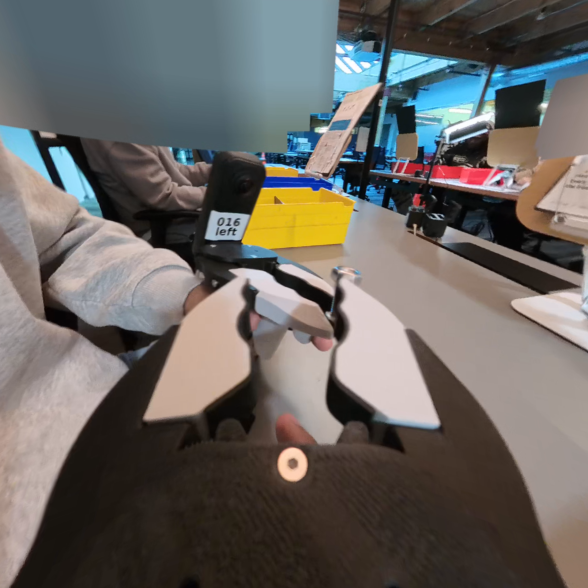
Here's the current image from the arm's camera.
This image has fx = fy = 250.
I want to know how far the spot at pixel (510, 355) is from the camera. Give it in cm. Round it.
30
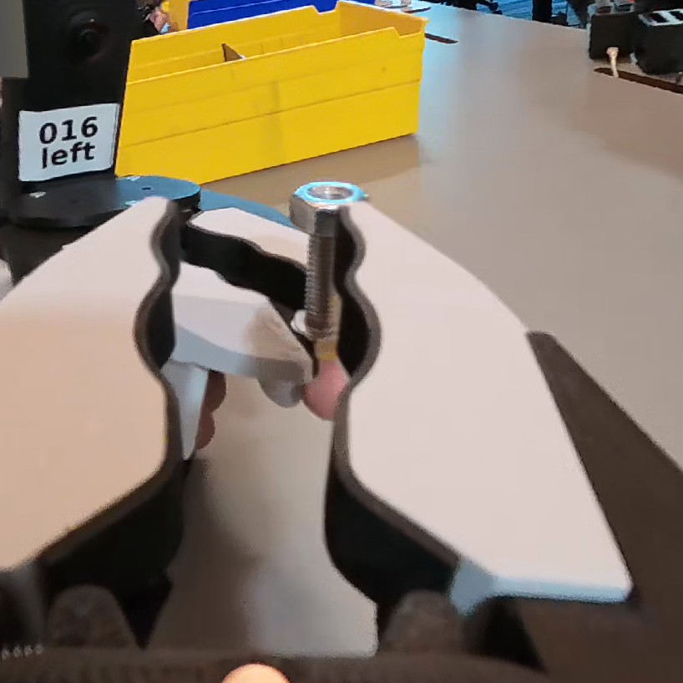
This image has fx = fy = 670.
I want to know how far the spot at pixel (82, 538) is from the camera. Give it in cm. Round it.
7
